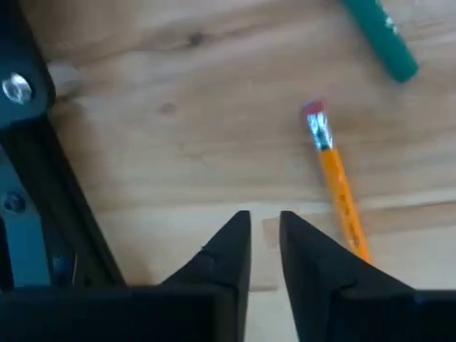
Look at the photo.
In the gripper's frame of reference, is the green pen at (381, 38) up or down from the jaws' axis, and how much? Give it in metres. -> 0.063 metres up
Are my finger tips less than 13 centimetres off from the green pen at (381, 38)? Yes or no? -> yes
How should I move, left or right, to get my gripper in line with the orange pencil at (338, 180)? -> right
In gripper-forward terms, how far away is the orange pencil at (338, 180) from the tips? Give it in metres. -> 0.017 metres
